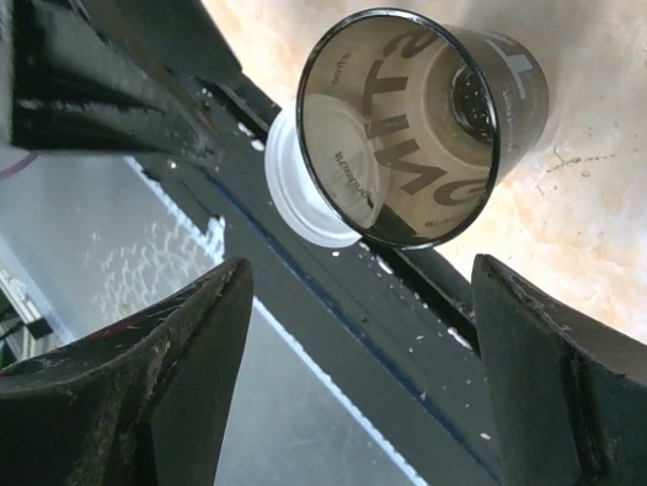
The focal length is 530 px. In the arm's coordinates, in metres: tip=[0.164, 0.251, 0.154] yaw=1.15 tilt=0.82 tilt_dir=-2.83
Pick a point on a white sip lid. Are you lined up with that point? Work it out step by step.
White sip lid: at (311, 218)
Where the gripper would land if it went straight down: (458, 211)
Error right in the picture ≈ -0.138 m
Error up in the picture ≈ -0.052 m
Picture right, in the arm's axes = (cos(yaw), sin(yaw)) = (cos(1.15), sin(1.15)) = (0.408, 0.913)
Picture up, in the arm's axes = (-sin(yaw), cos(yaw)) = (-0.913, 0.408)
Move = error right × picture right + error up × picture up = -0.138 × (0.408, 0.913) + (-0.052) × (-0.913, 0.408) = (-0.009, -0.147) m
Target = tip + move = (0.164, 0.251) + (-0.009, -0.147) = (0.155, 0.104) m
Distance to move = √((-0.009)² + (-0.147)²) = 0.147 m
Lined up (within 0.02 m)? 0.147 ≥ 0.02, so no
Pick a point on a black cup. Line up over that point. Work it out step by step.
Black cup: at (423, 103)
Where the gripper would land if it went straight down: (458, 211)
Error right in the picture ≈ -0.052 m
Error up in the picture ≈ 0.028 m
Picture right, in the arm's axes = (cos(yaw), sin(yaw)) = (cos(1.15), sin(1.15)) = (0.408, 0.913)
Picture up, in the arm's axes = (-sin(yaw), cos(yaw)) = (-0.913, 0.408)
Move = error right × picture right + error up × picture up = -0.052 × (0.408, 0.913) + 0.028 × (-0.913, 0.408) = (-0.047, -0.036) m
Target = tip + move = (0.164, 0.251) + (-0.047, -0.036) = (0.117, 0.215) m
Distance to move = √((-0.047)² + (-0.036)²) = 0.059 m
Lined up already (within 0.02 m)? 0.059 ≥ 0.02, so no
